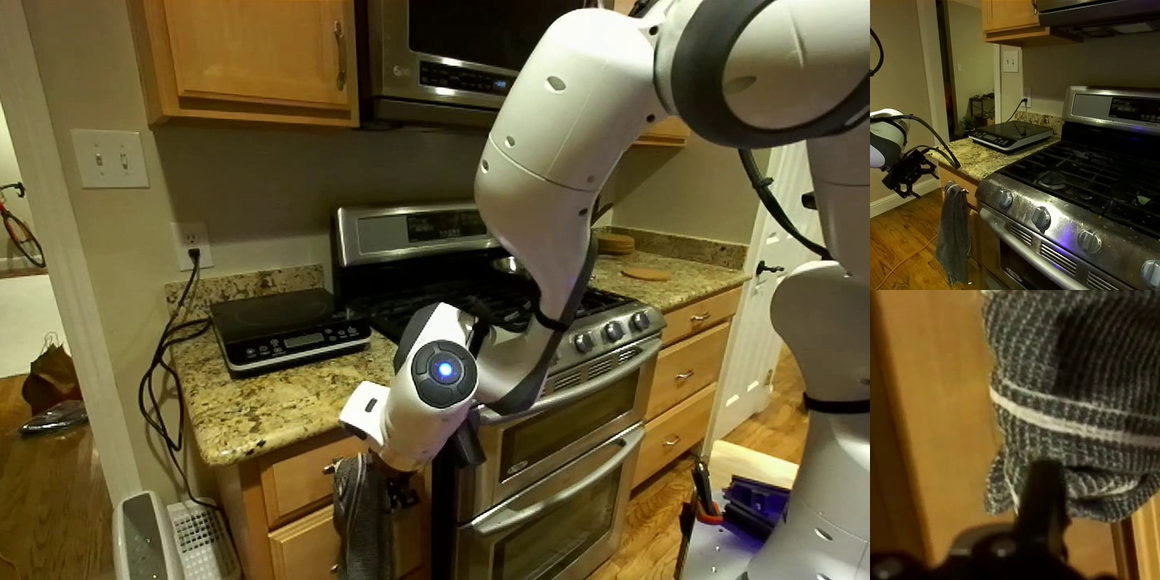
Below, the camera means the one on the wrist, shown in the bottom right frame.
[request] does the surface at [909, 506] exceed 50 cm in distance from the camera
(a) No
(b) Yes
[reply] a
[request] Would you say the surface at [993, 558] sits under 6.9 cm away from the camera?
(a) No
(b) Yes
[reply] a
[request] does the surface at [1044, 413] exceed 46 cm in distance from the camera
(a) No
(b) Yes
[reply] a
